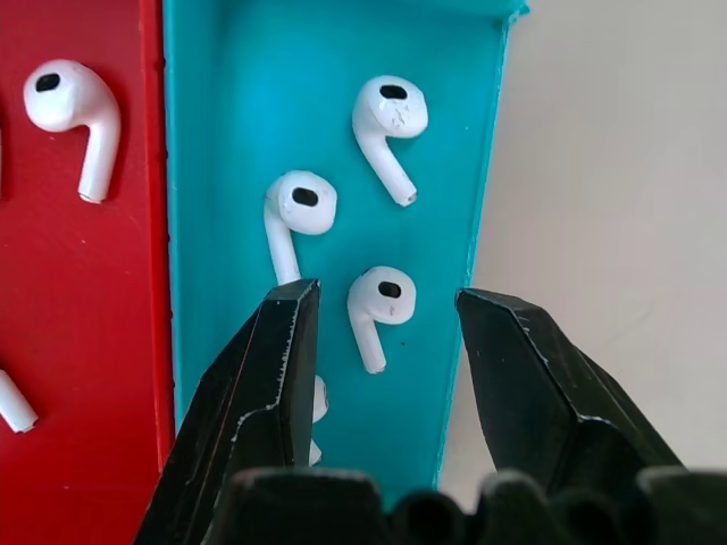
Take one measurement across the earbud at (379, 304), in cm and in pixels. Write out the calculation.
True span ≈ 2.4 cm
Opposite edges: (358, 344), (398, 269)
Span in the image = sqrt((398 - 358)^2 + (344 - 269)^2) = 85 px
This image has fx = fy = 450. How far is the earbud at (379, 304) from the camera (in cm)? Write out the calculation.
Depth = focal length * true span / span in the image = 450 * 2.4 / 85 = 12.7 cm
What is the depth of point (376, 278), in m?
0.121
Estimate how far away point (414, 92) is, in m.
0.108
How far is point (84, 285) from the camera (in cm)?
11.9
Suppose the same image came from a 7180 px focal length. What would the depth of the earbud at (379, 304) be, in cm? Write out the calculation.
Depth = focal length * true span / span in the image = 7180 * 2.4 / 85 = 202.7 cm
